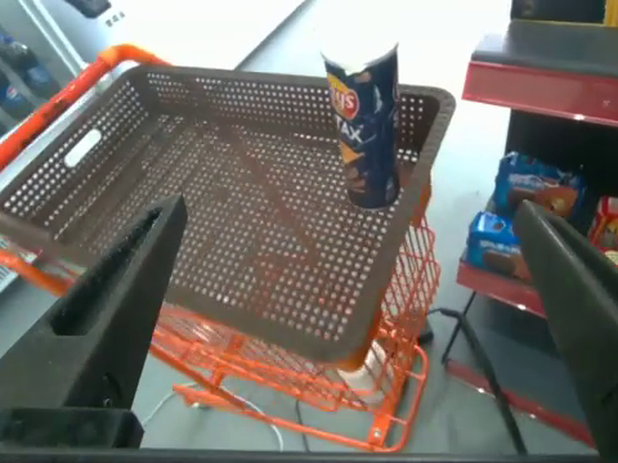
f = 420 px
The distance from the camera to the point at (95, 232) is 0.61 meters.
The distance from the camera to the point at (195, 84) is 0.66 meters.
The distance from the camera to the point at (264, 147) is 0.62 meters.
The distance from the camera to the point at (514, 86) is 0.44 meters.
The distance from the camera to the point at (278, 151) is 0.62 meters.
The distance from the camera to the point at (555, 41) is 0.44 meters.
